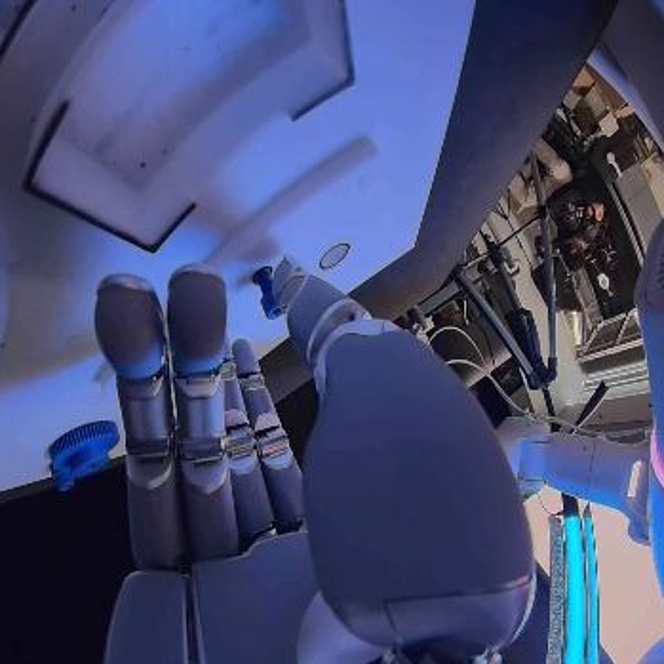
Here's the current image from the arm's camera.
how far is the point at x=482, y=122 from the point at x=448, y=172 in real life
3.9 cm
Pick the farther one: the point at x=406, y=164 or the point at x=495, y=324.
the point at x=495, y=324
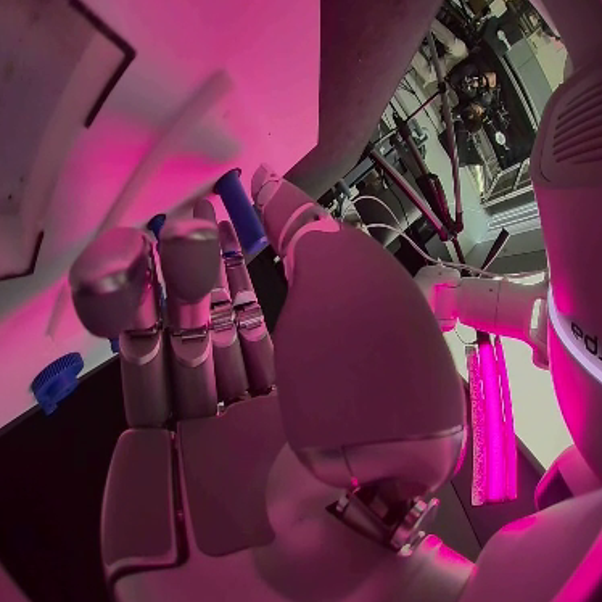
how far is the point at x=335, y=36 from the point at x=308, y=94 in real life
3.5 cm
Pick the farther one: the point at x=457, y=181 or the point at x=308, y=94.
the point at x=457, y=181
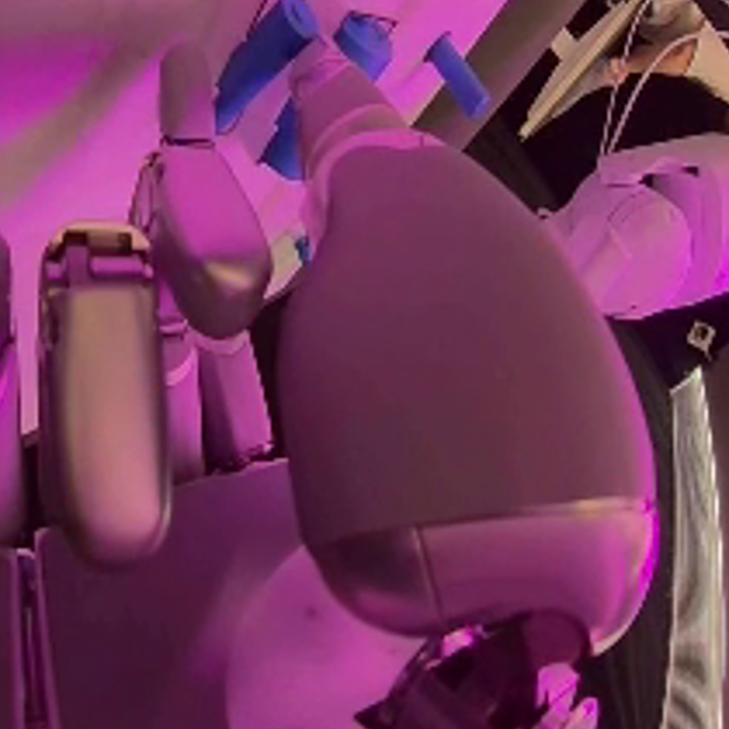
how far is the point at x=414, y=91 from the point at x=435, y=95 in real life
9.1 cm
Pick the farther one: the point at x=414, y=91 or the point at x=588, y=50.
the point at x=588, y=50
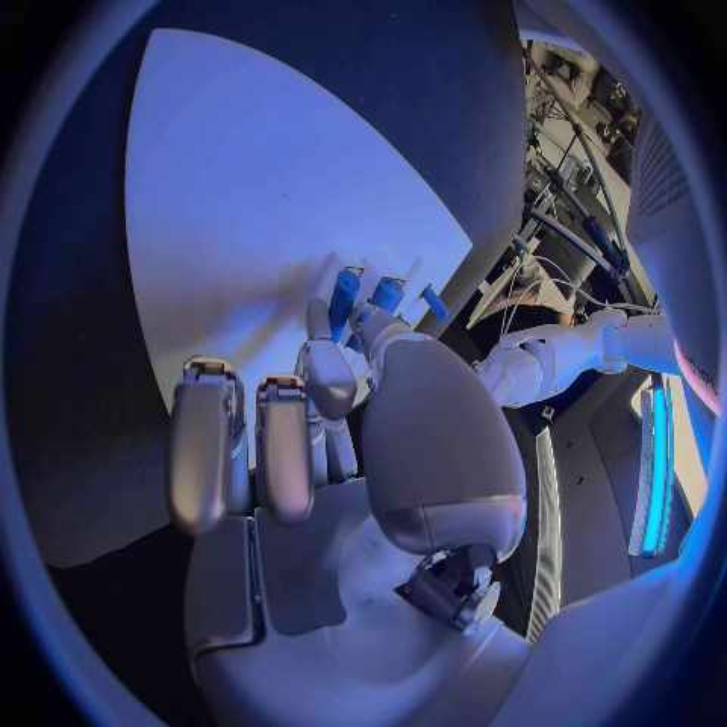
how far is the point at x=468, y=197 from the point at x=299, y=205 in real life
19.4 cm
Pick the farther one: the point at x=274, y=180 or the point at x=523, y=423.
the point at x=523, y=423
